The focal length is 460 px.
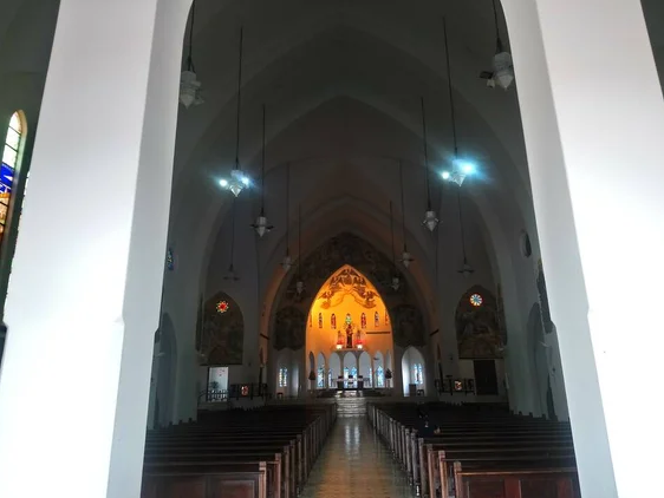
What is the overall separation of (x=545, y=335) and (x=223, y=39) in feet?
32.5

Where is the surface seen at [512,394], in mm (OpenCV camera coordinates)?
(5326, 4311, 13533)

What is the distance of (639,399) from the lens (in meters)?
1.62

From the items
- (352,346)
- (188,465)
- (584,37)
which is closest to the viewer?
(584,37)

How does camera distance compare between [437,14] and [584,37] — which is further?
[437,14]

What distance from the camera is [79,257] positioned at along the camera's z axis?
1.78 m

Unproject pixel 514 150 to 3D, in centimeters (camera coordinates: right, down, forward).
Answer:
(388, -210, 971)

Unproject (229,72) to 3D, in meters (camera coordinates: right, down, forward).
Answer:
(-2.47, -4.27, 11.06)

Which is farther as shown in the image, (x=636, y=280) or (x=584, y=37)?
(x=584, y=37)

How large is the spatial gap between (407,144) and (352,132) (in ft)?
6.52

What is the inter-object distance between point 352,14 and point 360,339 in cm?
2640

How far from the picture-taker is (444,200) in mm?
17062

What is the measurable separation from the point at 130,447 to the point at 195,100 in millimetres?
6270

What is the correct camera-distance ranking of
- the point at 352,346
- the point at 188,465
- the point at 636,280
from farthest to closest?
the point at 352,346
the point at 188,465
the point at 636,280

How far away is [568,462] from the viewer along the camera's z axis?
13.7 feet

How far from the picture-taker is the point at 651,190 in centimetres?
183

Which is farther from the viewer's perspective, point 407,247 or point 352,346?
point 352,346

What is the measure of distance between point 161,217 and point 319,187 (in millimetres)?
18036

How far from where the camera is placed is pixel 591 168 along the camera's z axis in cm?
186

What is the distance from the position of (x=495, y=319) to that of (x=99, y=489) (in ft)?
62.8

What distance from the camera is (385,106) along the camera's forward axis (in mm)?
13860

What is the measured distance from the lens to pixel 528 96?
229cm

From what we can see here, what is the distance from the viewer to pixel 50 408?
5.34ft
